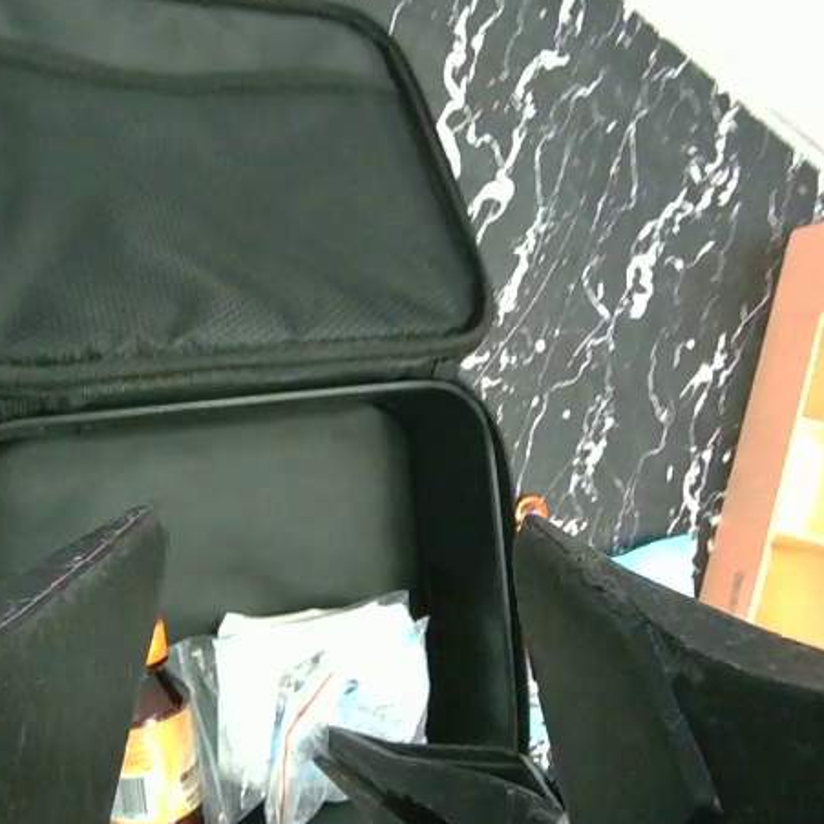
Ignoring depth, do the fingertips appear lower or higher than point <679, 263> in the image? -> lower
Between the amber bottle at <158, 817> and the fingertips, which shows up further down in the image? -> the amber bottle at <158, 817>
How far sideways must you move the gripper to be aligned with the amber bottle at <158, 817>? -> 8.1 cm left
